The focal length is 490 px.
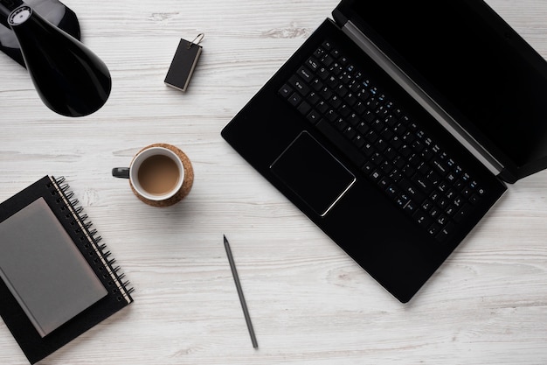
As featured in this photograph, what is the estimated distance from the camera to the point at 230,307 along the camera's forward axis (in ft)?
2.61

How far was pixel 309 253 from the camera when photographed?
81 centimetres

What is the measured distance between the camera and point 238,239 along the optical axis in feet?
2.64

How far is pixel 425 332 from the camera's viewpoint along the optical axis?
0.82 meters

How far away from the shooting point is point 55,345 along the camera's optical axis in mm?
763

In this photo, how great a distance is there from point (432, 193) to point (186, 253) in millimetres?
414

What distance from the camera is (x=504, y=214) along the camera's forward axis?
0.84m

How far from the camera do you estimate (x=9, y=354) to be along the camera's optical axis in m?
0.78

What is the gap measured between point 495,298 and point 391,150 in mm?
306

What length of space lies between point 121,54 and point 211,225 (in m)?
0.32

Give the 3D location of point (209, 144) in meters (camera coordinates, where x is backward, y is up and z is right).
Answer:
(-0.81, 0.06, -0.11)

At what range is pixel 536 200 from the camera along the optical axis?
2.76 ft

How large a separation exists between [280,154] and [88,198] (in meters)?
0.32

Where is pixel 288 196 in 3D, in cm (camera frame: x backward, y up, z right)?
(-80, -2, 3)

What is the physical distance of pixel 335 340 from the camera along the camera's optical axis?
806 millimetres

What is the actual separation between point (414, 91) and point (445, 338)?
0.41 meters

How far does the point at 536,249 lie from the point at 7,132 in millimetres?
902

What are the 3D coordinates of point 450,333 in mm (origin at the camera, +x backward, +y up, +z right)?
(-818, -252, 295)
